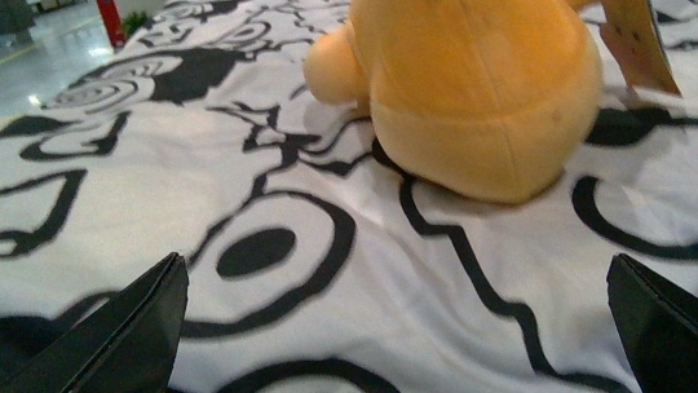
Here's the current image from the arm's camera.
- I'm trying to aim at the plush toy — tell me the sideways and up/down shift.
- 3.2 centimeters right / 1.1 centimeters up
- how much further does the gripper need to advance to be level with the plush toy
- 10.5 centimeters
